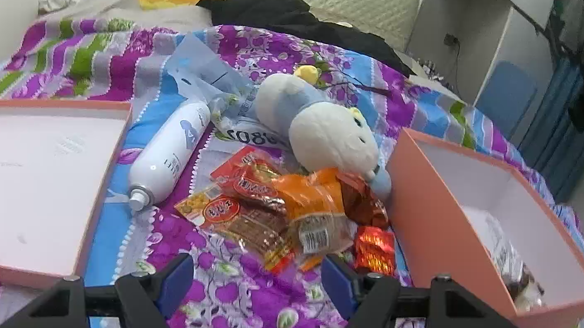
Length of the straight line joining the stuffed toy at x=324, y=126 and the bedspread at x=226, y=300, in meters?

Around 0.249 m.

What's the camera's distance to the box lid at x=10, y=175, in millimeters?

Around 325 mm.

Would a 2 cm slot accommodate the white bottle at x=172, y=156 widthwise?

Nope.

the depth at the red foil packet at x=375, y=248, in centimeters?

Around 37.0 cm.

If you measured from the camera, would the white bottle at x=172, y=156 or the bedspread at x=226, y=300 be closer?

The bedspread.

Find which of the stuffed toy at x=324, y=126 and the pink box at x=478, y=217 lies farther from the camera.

The pink box.

